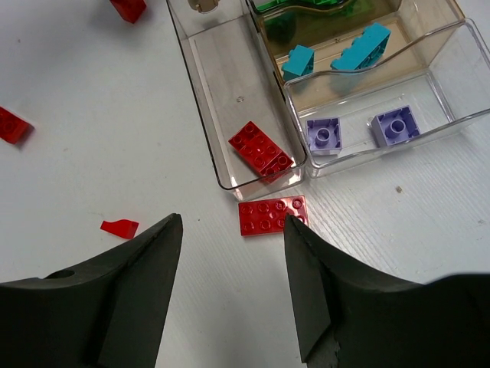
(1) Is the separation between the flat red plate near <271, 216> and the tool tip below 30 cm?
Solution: Yep.
